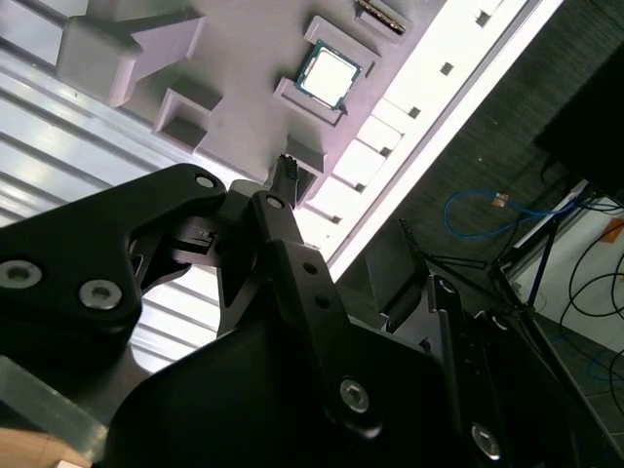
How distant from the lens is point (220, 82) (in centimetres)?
29.8

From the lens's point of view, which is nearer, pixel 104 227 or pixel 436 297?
pixel 104 227

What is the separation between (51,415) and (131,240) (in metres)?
0.035

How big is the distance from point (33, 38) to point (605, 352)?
6.548 ft

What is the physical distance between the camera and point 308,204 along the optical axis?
0.364 m

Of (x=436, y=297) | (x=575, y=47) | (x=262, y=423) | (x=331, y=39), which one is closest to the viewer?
(x=262, y=423)

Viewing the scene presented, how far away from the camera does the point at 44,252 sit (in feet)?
0.219

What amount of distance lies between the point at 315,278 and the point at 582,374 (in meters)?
2.046

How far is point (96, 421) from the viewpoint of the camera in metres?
0.056

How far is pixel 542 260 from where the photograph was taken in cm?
112.5

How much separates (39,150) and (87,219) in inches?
13.16

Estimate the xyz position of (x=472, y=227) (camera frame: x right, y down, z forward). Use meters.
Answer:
(0.569, -0.015, 1.357)

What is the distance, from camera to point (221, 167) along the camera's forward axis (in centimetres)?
34.4

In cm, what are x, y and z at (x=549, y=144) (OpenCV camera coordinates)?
(71.2, -26.0, 114.1)

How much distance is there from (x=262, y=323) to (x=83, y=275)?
3.4 centimetres

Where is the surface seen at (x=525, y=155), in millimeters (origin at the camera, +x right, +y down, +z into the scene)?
(675, -241, 1207)

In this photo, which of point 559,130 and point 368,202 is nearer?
point 368,202

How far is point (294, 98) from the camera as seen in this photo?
29.6cm

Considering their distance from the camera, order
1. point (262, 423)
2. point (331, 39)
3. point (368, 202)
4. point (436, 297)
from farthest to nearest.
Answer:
point (368, 202) → point (331, 39) → point (436, 297) → point (262, 423)

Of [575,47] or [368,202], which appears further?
[575,47]

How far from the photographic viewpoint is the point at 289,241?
0.096 m

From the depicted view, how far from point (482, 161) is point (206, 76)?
3.692 feet

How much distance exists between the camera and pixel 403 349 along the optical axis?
8.8 cm
